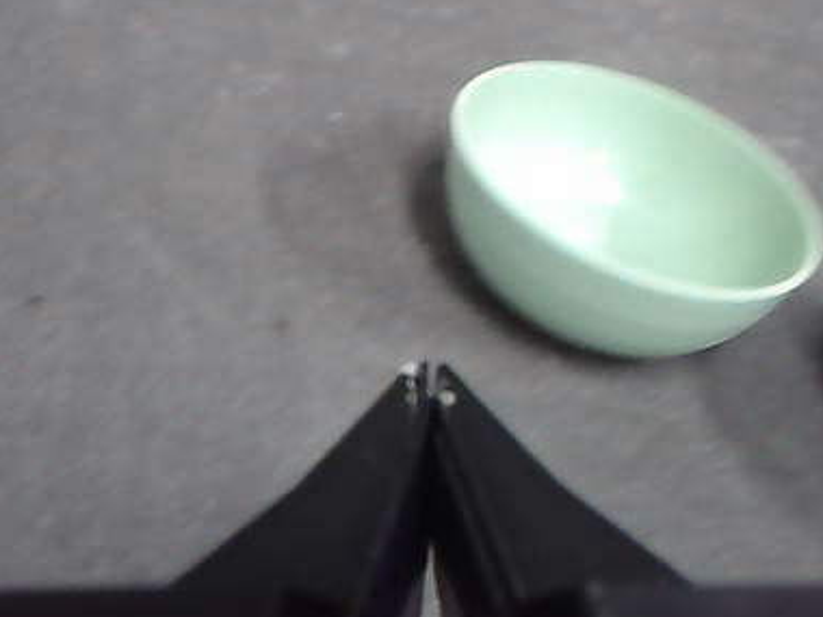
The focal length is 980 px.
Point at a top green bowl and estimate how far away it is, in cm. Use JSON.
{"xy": [624, 215], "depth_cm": 40.4}
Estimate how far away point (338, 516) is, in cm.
9.0
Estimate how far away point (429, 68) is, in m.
0.49
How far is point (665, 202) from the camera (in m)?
0.40
